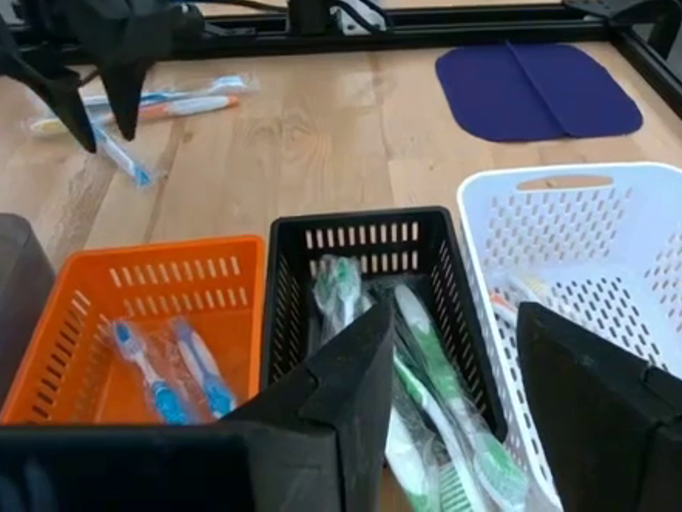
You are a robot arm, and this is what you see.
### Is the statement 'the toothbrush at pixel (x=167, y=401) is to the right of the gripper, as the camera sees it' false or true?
false

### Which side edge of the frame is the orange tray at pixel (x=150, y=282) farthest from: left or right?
right

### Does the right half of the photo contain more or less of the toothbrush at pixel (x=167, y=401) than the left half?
less

